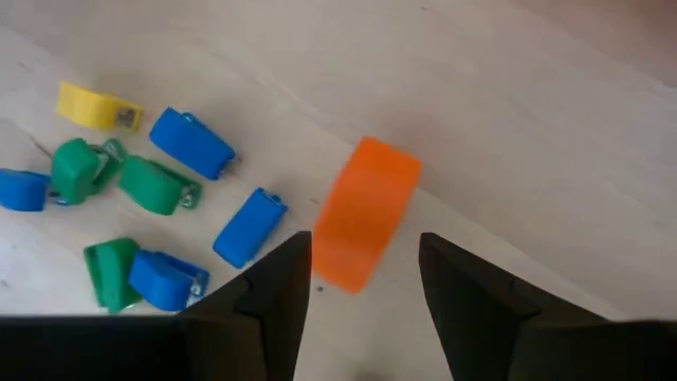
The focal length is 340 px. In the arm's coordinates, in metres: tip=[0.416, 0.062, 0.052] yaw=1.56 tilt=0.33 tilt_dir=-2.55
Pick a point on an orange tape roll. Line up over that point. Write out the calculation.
Orange tape roll: pixel (364, 212)
Going straight down, the gripper lands at: (370, 246)
Gap right in the image: about -0.002 m
Gap up in the image: about 0.012 m
Image right, in the arm's axes = (cos(yaw), sin(yaw)) = (cos(1.56), sin(1.56)) = (0.011, 1.000)
Image up, in the arm's axes = (-sin(yaw), cos(yaw)) = (-1.000, 0.011)
Move = gap right * image right + gap up * image up = -0.002 * (0.011, 1.000) + 0.012 * (-1.000, 0.011) = (-0.012, -0.002) m
Goal = tip + move = (0.416, 0.062) + (-0.012, -0.002) = (0.404, 0.060) m
Length of the move = sqrt((-0.012)^2 + (-0.002)^2) = 0.012 m
Already lined up (within 0.02 m)? 0.012 < 0.02, so yes
